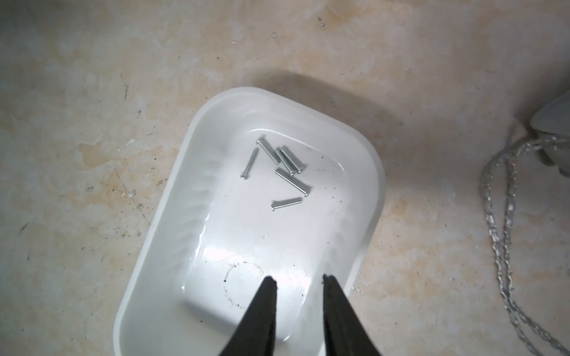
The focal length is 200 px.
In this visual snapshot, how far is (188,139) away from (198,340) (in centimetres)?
18.9

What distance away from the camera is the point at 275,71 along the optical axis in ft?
0.716

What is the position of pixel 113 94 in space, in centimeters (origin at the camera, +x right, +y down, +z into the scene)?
(-20.0, -8.7, 22.9)

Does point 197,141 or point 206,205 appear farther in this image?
point 206,205

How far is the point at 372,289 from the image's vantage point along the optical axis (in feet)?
0.688

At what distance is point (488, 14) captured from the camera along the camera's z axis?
0.207 m

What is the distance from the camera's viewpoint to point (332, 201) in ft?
0.698

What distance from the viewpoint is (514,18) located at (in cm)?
20.6

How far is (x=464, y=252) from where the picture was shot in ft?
0.674

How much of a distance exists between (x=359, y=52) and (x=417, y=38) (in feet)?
0.201

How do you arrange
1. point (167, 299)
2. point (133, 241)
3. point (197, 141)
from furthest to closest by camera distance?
point (133, 241), point (167, 299), point (197, 141)

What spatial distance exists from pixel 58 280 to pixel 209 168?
219mm

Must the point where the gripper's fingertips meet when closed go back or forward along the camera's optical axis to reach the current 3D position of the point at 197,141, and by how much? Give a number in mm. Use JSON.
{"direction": "forward", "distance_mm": 67}

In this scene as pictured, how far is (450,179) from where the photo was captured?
20.7cm

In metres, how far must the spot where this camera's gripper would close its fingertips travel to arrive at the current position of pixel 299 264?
0.125

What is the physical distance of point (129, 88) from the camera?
0.228 metres

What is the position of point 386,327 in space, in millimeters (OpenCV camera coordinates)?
(103, 148, 209)

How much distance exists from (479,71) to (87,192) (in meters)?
0.448

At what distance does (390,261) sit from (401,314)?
0.171ft

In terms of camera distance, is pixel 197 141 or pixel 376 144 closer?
pixel 197 141

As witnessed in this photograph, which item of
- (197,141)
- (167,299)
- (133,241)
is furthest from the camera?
(133,241)

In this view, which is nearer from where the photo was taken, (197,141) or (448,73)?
(197,141)

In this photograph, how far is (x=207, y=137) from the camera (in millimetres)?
172

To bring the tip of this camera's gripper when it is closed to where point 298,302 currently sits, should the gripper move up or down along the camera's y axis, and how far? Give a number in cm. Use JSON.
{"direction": "down", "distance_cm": 7.6}

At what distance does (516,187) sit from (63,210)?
49.5 centimetres

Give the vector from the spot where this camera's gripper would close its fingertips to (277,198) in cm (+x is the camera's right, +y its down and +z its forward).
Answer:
(-1.1, -2.8, 12.0)

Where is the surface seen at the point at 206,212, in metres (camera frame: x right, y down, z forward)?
(-0.089, 0.037, 0.219)
